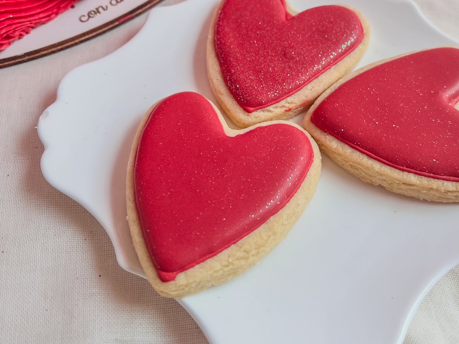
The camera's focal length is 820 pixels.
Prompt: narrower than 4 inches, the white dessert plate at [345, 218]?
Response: nope

